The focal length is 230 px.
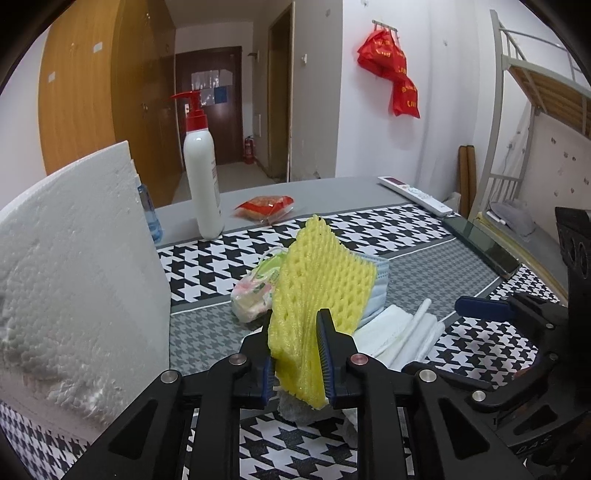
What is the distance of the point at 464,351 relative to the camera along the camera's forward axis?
0.508 ft

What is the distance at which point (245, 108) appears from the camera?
2937 millimetres

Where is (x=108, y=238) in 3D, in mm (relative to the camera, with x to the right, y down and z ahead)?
(-107, -10, 96)

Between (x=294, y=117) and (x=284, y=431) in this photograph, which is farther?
(x=294, y=117)

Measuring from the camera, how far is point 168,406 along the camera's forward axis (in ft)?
0.165

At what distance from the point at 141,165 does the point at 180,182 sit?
1581 millimetres

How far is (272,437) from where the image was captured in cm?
11.3

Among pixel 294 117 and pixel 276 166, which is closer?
pixel 294 117

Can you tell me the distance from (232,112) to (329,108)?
2.508 m

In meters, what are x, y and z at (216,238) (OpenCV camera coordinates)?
(-0.110, -0.025, 0.295)

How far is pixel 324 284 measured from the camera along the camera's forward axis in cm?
12.8

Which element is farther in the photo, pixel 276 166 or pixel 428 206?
pixel 276 166

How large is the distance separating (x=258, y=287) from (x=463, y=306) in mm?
180

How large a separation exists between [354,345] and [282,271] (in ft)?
0.167

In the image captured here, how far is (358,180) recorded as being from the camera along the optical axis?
0.500 metres

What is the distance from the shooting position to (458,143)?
148.0 centimetres

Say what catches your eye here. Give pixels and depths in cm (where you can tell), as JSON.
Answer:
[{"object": "small patterned packet", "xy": [251, 299], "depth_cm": 17.8}, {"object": "yellow foam net", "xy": [321, 281]}, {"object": "white foam slab", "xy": [74, 277]}]

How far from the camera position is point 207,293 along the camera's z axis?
21.6 cm
